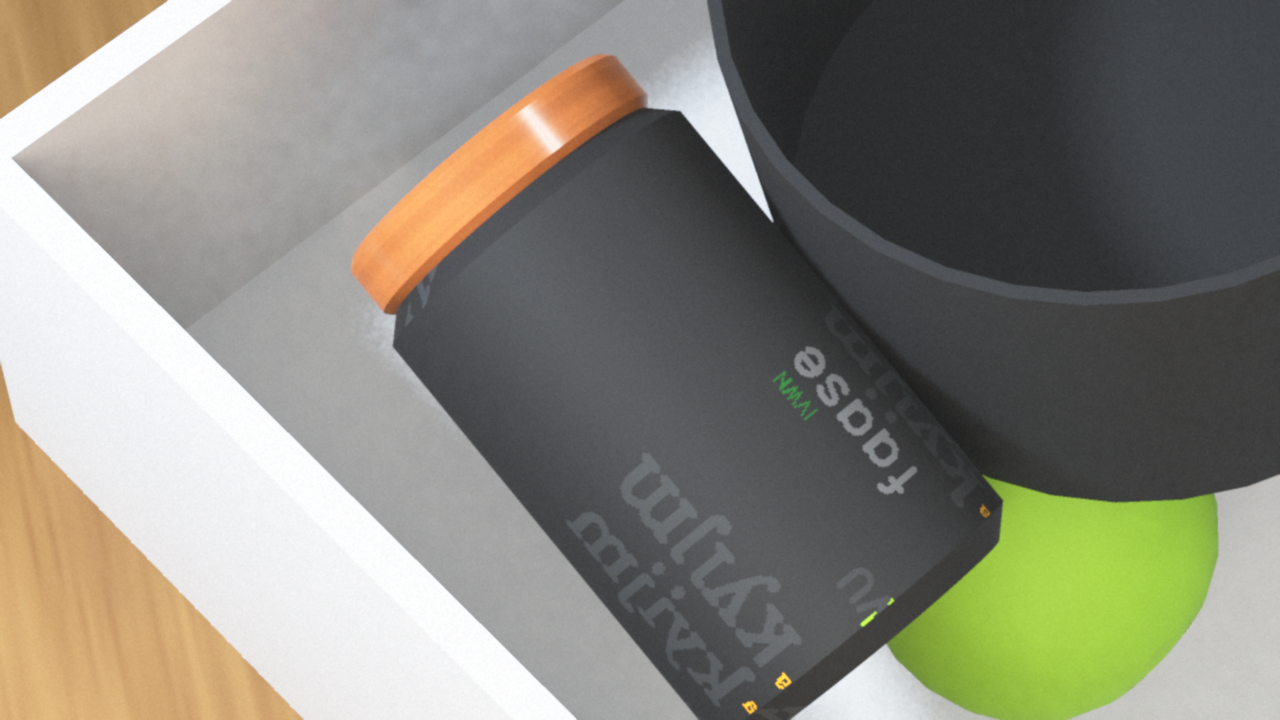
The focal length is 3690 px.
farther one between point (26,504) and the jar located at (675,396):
point (26,504)
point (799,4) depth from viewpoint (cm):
84.1
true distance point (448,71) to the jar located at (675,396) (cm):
20.7
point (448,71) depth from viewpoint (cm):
93.3
